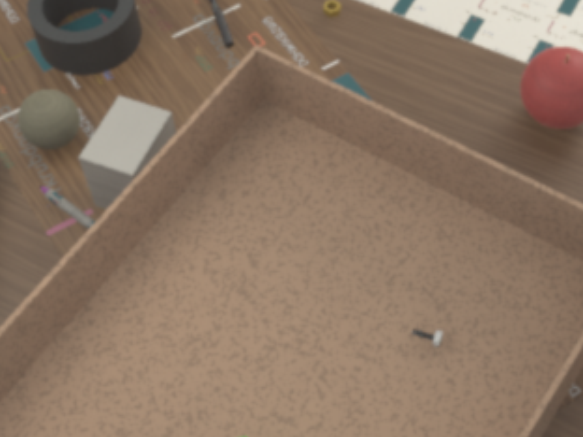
<question>Can you tell how far the point at x=275, y=45 is from the camera?</question>
<answer>~123.2 centimeters</answer>
<question>How far does the point at x=126, y=45 sit from the point at x=275, y=45?</question>
<answer>~14.9 centimeters</answer>
<question>From the camera's point of view, which is nearer: the point at x=101, y=53 or the point at x=576, y=408?</question>
<answer>the point at x=576, y=408</answer>
<question>Find the real distance, not the image one, between the point at x=85, y=331 and the point at x=576, y=408.</question>
<answer>~42.3 centimeters</answer>
<question>depth from camera for the point at x=539, y=254</question>
<answer>~107.1 centimeters</answer>
<question>What's the camera depth reading for the point at x=85, y=331?</question>
<answer>~105.9 centimeters</answer>
